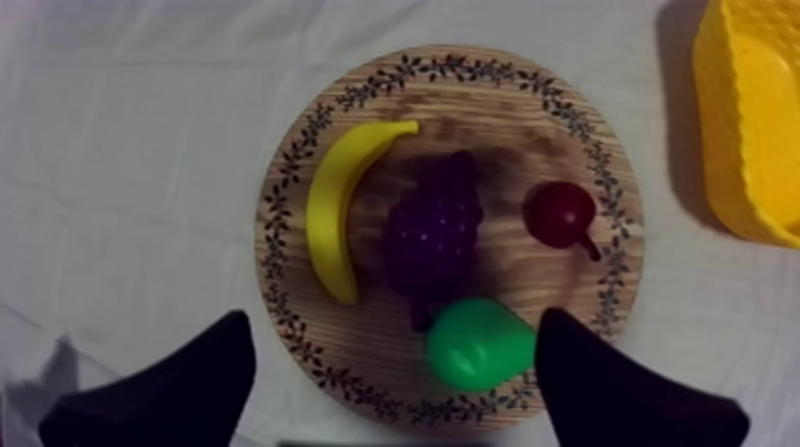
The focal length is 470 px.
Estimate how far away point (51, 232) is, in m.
0.414
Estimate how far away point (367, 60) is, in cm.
37.5
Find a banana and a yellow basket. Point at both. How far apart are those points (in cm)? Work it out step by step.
Banana: at (360, 148), depth ≈ 34.0 cm
Yellow basket: at (748, 35), depth ≈ 32.1 cm
Difference across the image ≈ 37.1 cm
Depth difference = 34.0 - 32.1 = 1.9 cm
Straight-line distance = √(difference across the image² + depth difference²) = √(37.1² + 1.9²) = 37.1 cm
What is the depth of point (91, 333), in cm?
39.5
